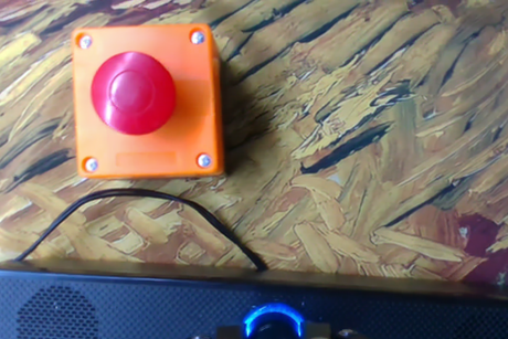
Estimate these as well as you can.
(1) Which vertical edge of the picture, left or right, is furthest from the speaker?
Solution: Right.
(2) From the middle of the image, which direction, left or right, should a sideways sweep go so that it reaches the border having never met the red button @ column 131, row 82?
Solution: Right.
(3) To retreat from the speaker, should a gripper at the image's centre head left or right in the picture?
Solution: Right.
